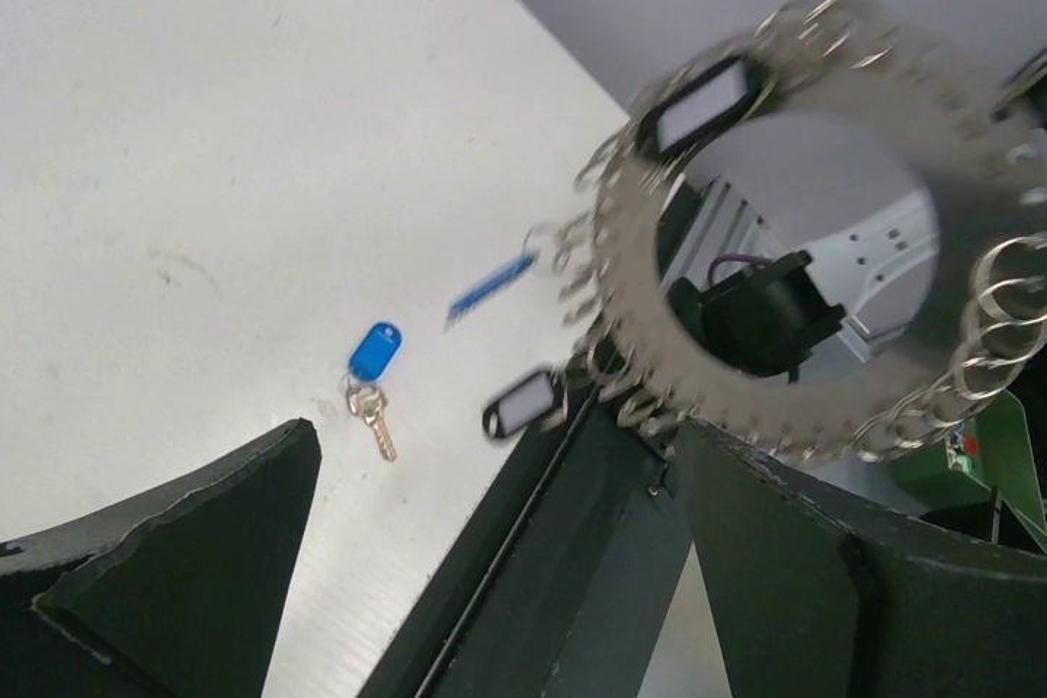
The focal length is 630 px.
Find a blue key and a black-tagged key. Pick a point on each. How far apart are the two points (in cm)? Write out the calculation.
Blue key: pixel (381, 342), depth ≈ 41.0 cm
Black-tagged key: pixel (714, 101), depth ≈ 20.1 cm
Gap in the image plane ≈ 16.5 cm
Depth gap = 41.0 - 20.1 = 20.9 cm
Straight-line distance = sqrt(gap in the image plane^2 + depth gap^2) = sqrt(16.5^2 + 20.9^2) = 26.6 cm
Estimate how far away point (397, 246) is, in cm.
45.8
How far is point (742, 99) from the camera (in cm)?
19.8
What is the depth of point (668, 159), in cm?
21.2
